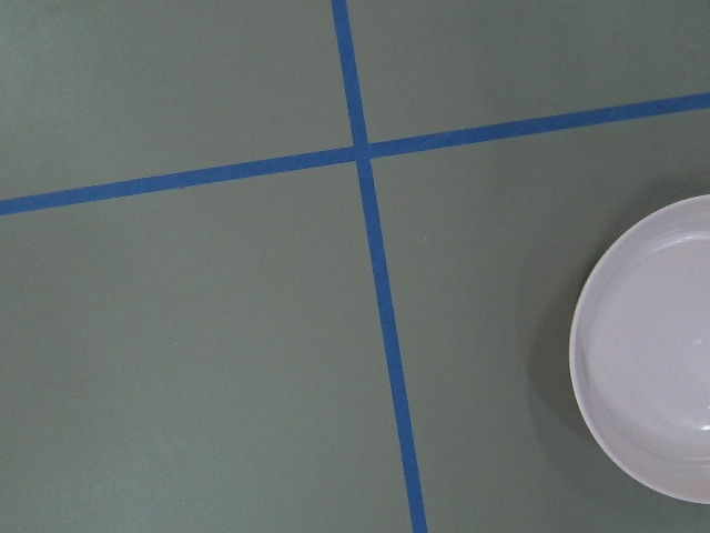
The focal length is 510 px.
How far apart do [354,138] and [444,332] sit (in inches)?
5.80

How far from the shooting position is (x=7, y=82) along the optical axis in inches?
13.81

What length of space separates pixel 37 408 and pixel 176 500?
118 millimetres

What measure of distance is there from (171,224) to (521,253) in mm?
242

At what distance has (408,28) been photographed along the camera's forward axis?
348mm

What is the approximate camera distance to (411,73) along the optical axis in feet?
1.146

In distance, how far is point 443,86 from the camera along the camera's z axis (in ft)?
1.147

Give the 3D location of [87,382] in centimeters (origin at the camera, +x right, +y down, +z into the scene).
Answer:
(-18.8, 8.0, 36.1)

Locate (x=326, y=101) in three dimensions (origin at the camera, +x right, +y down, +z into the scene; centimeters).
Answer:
(-1.9, -11.4, 35.0)

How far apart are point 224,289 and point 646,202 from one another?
0.296 m

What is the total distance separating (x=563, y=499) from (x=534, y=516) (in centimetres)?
2.4

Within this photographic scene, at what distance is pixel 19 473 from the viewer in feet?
1.196

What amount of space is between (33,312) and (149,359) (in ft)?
0.285

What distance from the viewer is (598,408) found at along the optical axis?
0.346 meters

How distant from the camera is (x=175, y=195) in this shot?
35.4cm

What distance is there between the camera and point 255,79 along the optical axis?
350mm

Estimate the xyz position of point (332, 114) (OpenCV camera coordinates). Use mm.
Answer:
(-16, -105, 351)

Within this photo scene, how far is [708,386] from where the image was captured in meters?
0.352
